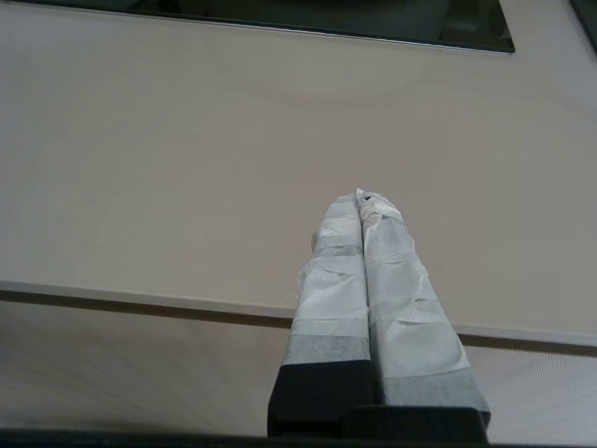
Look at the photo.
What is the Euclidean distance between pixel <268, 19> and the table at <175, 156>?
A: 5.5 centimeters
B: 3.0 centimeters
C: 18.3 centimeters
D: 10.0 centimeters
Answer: C
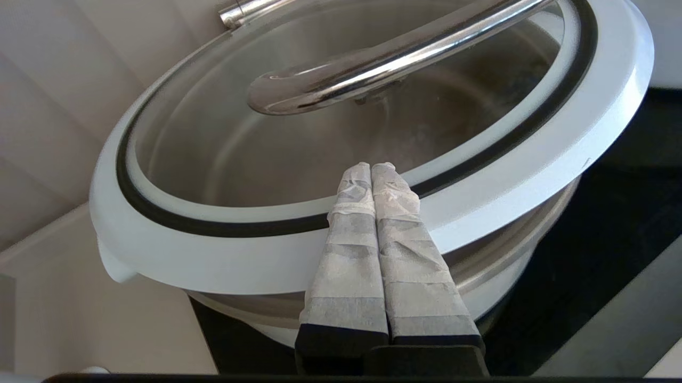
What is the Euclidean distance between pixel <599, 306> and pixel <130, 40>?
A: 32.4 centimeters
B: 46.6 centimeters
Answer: B
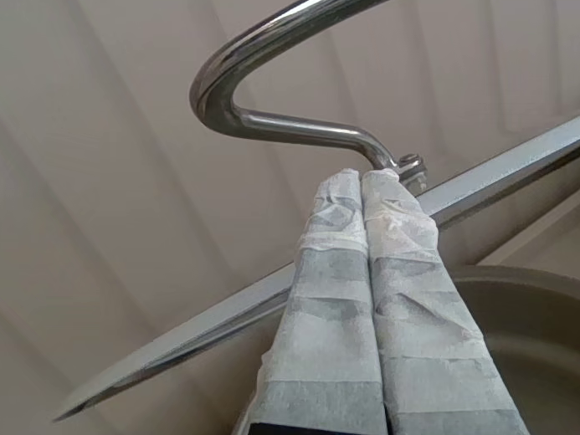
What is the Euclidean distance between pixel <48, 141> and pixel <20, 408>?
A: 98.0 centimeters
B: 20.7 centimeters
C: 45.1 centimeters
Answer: B
